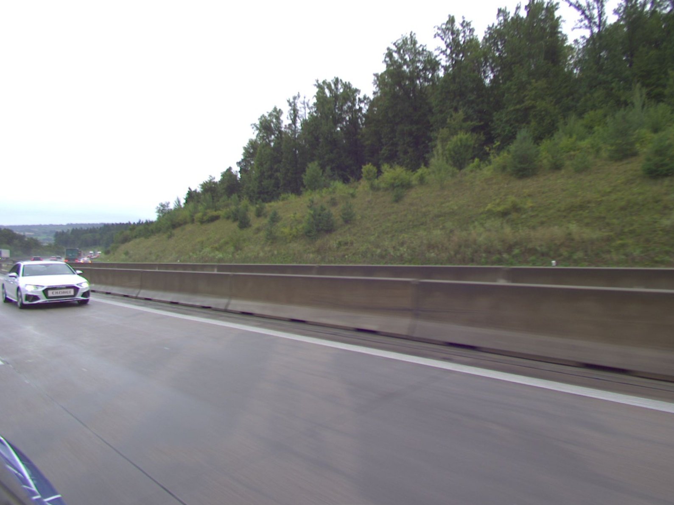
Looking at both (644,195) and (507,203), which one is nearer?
(644,195)

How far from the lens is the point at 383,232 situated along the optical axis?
137ft

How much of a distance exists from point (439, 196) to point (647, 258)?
21.9m

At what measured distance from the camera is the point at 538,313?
5921 mm

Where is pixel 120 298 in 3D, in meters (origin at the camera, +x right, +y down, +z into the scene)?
(-8.34, 1.72, 16.67)

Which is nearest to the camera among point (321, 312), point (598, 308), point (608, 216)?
point (598, 308)

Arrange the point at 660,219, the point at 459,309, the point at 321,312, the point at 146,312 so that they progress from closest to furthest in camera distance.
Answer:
the point at 459,309 → the point at 321,312 → the point at 146,312 → the point at 660,219

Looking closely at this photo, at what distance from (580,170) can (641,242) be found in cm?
1219

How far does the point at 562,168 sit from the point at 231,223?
55318 millimetres

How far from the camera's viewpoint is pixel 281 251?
50606mm

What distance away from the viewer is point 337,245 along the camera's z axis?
43636 millimetres

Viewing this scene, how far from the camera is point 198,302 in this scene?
41.2ft

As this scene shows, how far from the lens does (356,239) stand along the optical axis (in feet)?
143

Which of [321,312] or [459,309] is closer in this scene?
[459,309]

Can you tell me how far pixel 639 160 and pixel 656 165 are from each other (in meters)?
4.66

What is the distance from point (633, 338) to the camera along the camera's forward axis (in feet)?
16.7

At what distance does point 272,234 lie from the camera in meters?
54.3

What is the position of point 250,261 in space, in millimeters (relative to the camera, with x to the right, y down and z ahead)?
(-10577, 1087, 52742)

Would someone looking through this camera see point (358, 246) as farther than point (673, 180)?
Yes

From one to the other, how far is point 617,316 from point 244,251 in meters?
54.7

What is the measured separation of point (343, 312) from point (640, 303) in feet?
16.5

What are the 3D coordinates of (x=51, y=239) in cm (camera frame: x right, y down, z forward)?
(-1016, -46, 1549)

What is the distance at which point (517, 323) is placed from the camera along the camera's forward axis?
610 centimetres
